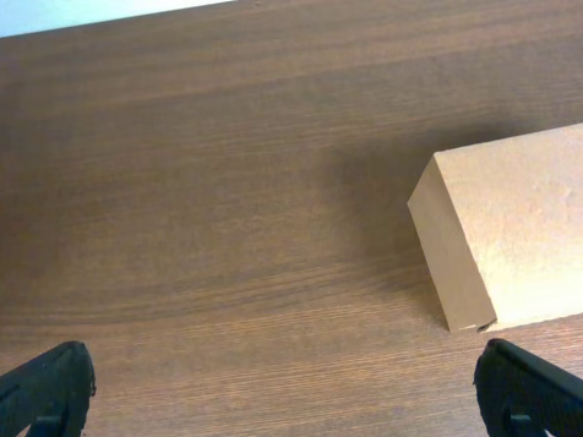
To get my fingers lined up with the box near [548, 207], which way and how far do I move sideways? Roughly is fine. Reply in plain English. Answer: That's 19cm to the right.
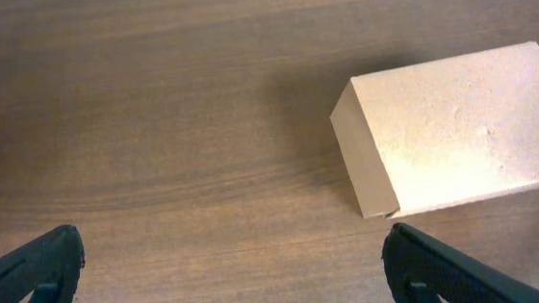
To get my fingers lined up with the box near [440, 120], which way and how far do I move sideways? Roughly is fine. Reply in plain English. Answer: That's 19cm to the right.
